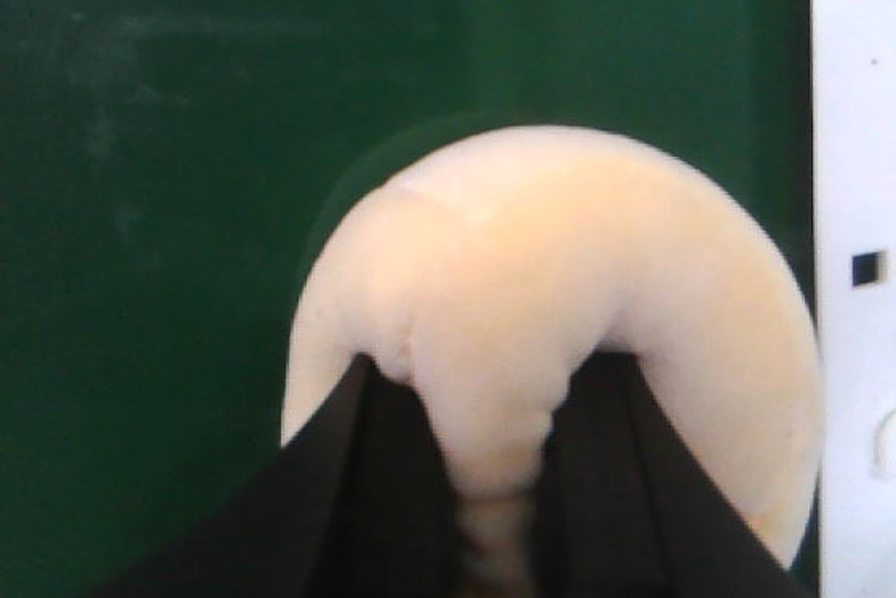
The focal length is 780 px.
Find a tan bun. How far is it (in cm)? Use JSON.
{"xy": [531, 248], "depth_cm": 9.9}
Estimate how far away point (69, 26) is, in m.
0.115
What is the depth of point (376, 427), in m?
0.093
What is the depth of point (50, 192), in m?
0.118
